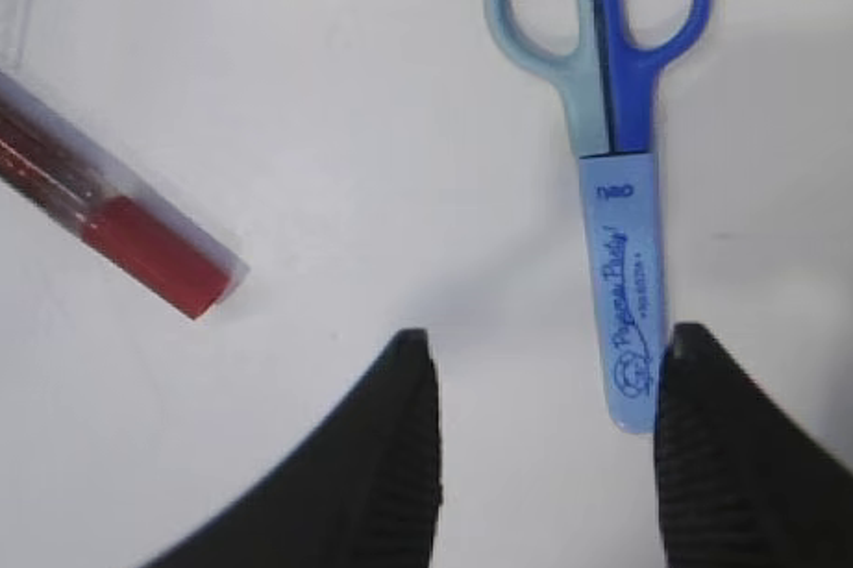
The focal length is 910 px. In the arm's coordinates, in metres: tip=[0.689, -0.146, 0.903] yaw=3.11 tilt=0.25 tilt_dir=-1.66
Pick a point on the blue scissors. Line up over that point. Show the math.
Blue scissors: pixel (609, 167)
Going straight down, the gripper lands at: (530, 192)
Offset right in the picture ≈ 0.019 m
Offset up in the picture ≈ 0.007 m
Picture right, in the arm's axes = (cos(yaw), sin(yaw)) = (cos(3.11), sin(3.11)) = (-1.000, 0.032)
Picture up, in the arm's axes = (-sin(yaw), cos(yaw)) = (-0.032, -1.000)
Move = offset right * picture right + offset up * picture up = 0.019 * (-1.000, 0.032) + 0.007 * (-0.032, -1.000) = (-0.019, -0.006) m
New position = tip + move = (0.689, -0.146) + (-0.019, -0.006) = (0.670, -0.152) m
Length of the move = sqrt((-0.019)^2 + (-0.006)^2) = 0.01992 m
Lined up already (within 0.02 m)? 0.01992 < 0.02, so yes
